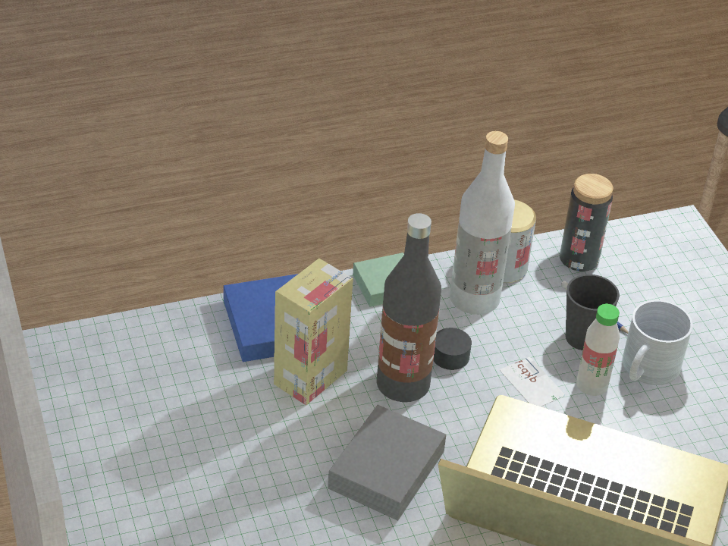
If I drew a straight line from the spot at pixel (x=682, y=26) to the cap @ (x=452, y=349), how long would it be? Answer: roughly 2.50 m
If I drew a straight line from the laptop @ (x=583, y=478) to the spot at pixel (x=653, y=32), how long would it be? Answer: roughly 2.57 m
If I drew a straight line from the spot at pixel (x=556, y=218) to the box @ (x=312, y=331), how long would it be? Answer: roughly 1.81 m
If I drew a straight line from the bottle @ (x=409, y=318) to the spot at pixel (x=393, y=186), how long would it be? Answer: roughly 1.80 m
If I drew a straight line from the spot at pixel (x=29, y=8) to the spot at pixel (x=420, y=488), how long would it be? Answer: roughly 2.69 m
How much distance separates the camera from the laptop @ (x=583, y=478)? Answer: The camera is 2.02 m from the laptop @ (x=583, y=478).
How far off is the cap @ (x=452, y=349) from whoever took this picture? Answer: Approximately 2.16 m.
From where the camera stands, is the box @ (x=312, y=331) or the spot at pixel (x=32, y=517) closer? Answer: the spot at pixel (x=32, y=517)
